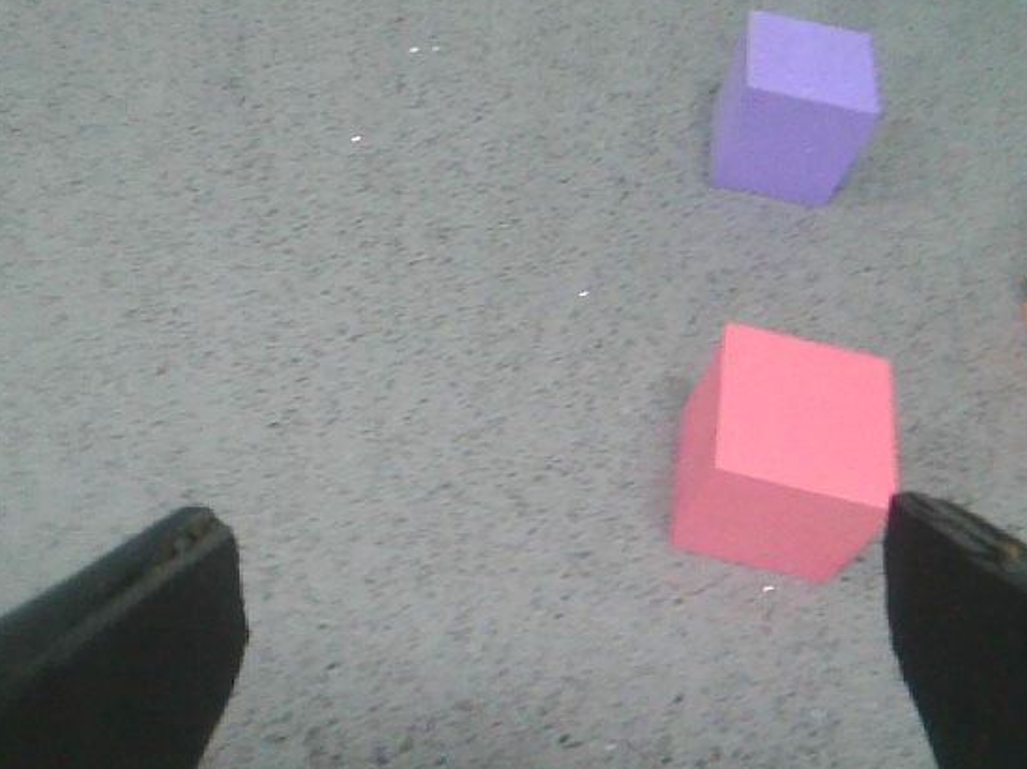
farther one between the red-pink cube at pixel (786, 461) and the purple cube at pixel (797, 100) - The purple cube.
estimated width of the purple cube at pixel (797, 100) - 0.075 m.
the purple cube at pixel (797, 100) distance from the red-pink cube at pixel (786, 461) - 0.187 m.
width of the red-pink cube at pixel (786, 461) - 0.079 m.
